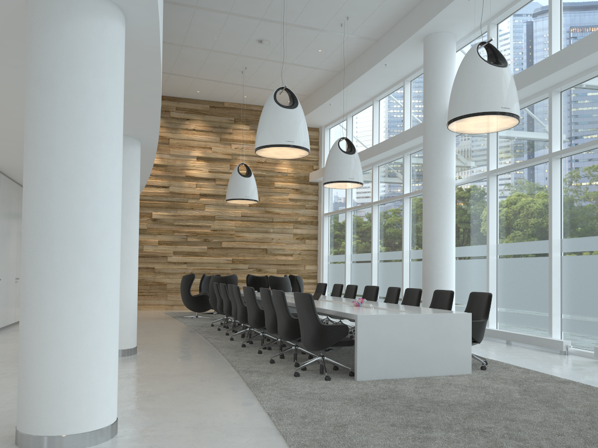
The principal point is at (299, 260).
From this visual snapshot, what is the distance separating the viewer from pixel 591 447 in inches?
141

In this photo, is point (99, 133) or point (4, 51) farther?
point (4, 51)

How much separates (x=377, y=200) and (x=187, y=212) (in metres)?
6.05

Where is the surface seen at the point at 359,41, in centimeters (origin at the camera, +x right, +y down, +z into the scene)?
(143, -517, 1227)

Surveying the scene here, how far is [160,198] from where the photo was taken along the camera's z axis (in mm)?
16095

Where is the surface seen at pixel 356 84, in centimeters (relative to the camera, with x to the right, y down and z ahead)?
(151, -459, 1356)

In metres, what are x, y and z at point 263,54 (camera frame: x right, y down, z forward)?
(-0.91, -5.18, 13.05)

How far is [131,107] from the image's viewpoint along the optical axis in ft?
19.8

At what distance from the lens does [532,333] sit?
8.98 metres

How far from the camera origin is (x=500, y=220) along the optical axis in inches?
388

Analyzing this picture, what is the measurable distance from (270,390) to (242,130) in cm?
1304

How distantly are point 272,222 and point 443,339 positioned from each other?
11533 millimetres

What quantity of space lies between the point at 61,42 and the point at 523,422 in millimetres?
4428

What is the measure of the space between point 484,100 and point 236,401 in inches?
175

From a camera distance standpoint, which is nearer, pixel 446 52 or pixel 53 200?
pixel 53 200

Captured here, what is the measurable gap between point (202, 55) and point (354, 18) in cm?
413

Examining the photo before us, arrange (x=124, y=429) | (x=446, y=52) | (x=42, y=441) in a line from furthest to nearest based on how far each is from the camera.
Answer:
(x=446, y=52), (x=124, y=429), (x=42, y=441)

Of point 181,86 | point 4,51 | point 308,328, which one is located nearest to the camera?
point 4,51

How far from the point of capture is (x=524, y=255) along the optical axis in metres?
9.20

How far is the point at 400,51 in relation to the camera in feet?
37.8

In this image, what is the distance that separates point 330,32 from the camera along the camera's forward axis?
38.8ft

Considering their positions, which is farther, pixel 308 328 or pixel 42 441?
pixel 308 328

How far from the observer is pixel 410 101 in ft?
42.7
